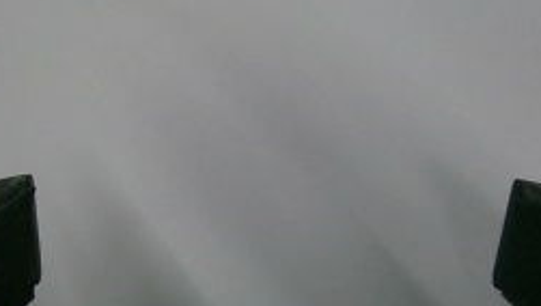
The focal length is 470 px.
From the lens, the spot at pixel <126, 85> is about 147 mm away.
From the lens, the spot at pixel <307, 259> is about 120 mm away.
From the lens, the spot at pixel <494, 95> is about 146 mm away.
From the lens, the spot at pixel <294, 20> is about 161 mm away.
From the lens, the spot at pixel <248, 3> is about 166 mm away.
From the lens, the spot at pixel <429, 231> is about 124 mm away.
